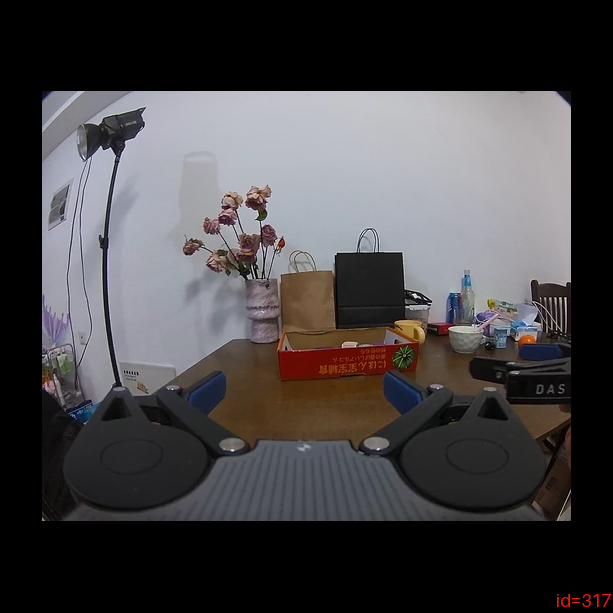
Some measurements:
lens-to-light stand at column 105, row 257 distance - 69.5 centimeters
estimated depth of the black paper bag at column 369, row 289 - 87.2 centimeters
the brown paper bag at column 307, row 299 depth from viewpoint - 93.6 centimeters
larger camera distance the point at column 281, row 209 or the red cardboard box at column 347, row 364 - the point at column 281, row 209
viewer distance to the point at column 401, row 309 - 86.5 centimeters
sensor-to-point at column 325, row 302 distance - 92.3 centimeters
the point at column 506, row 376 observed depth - 13.0 centimeters
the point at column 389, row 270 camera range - 85.9 centimeters
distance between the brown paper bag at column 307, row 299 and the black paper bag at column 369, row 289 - 23.6 centimeters
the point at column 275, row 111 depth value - 91.4 centimeters
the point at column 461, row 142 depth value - 86.5 centimeters
